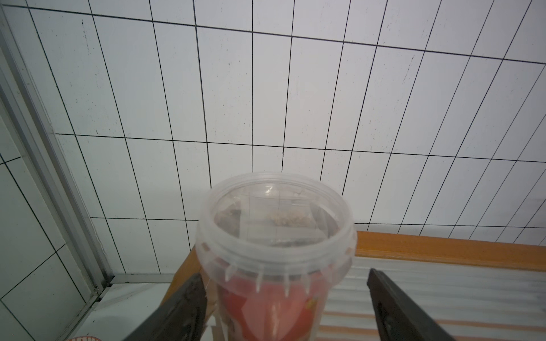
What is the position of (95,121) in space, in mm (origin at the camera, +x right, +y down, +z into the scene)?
(-298, -75, 305)

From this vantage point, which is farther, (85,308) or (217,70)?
(85,308)

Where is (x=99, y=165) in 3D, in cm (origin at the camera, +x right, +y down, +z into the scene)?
(-32.0, -0.9, 33.5)

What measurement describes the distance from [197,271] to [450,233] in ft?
1.77

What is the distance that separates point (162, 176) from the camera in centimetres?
34.8

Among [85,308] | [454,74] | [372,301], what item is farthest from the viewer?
[85,308]

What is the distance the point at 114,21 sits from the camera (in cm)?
25.5

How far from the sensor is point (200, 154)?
0.34m

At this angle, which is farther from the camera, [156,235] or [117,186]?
[156,235]

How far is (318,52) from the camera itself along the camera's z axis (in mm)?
280

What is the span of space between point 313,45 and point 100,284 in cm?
61.4

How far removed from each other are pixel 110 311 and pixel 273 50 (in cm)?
52.1

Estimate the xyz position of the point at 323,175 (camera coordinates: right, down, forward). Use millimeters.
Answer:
(77, 8, 360)

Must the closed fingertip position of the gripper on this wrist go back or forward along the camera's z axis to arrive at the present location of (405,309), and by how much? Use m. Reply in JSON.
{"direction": "back", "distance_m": 0.028}

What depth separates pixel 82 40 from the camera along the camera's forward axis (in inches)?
10.30

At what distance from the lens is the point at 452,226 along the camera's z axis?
0.44 metres

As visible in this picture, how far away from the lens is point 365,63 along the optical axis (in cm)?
28.8

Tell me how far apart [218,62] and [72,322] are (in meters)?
0.54

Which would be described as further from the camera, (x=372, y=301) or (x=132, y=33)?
(x=132, y=33)

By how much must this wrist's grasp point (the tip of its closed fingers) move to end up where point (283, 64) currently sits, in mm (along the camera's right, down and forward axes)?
(2, -199, 190)

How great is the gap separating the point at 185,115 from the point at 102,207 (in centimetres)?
25.3

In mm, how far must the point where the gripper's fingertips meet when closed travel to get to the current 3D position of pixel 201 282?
41

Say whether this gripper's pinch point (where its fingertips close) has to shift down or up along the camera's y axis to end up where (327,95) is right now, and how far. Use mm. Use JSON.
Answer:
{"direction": "up", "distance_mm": 163}

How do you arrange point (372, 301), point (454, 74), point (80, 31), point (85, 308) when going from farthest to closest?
point (85, 308) → point (454, 74) → point (80, 31) → point (372, 301)

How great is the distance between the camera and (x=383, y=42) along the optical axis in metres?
0.28

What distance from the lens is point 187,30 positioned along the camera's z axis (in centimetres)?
26.4

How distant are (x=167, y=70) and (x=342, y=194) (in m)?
0.35
